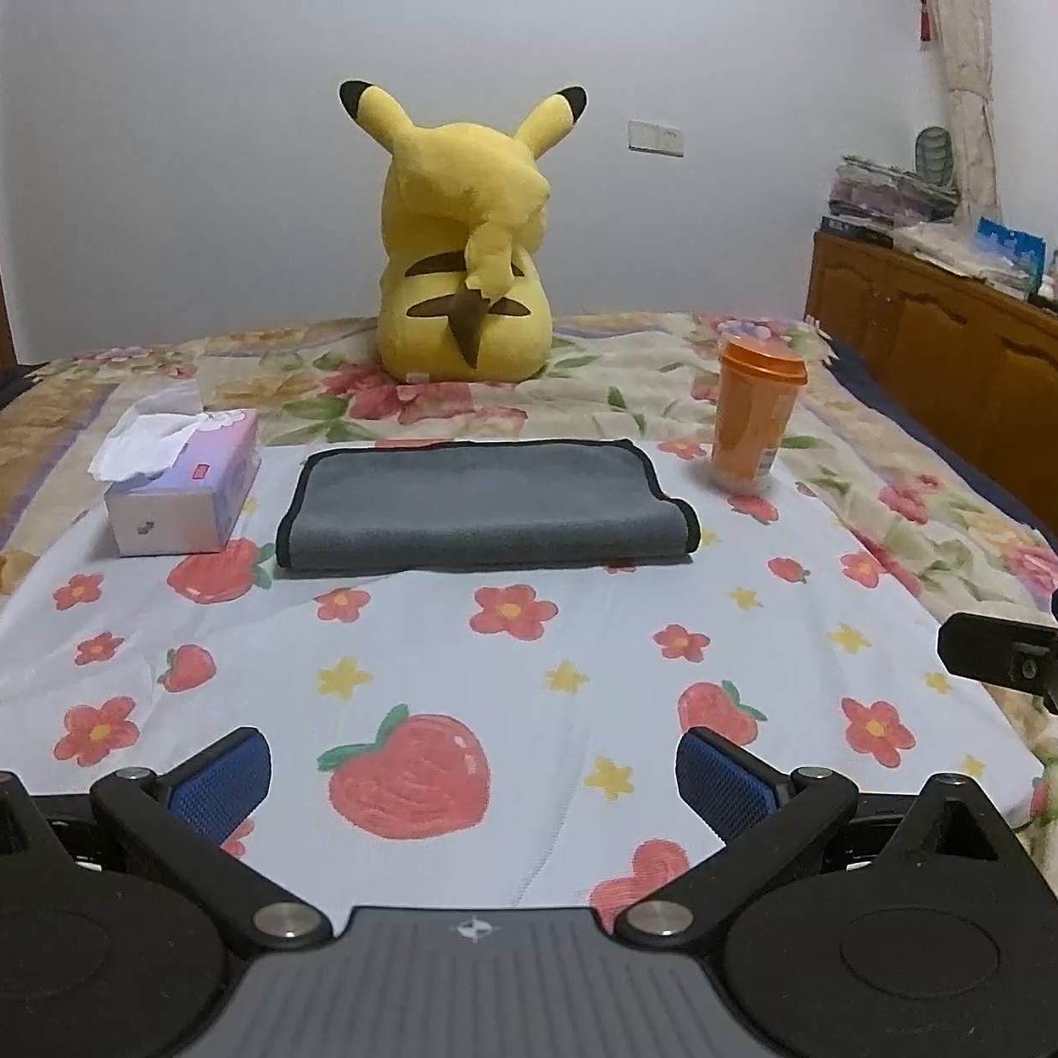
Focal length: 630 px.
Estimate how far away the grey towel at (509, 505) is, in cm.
47.6
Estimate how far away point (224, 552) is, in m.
0.44
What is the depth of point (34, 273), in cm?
138.1
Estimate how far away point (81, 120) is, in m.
1.14
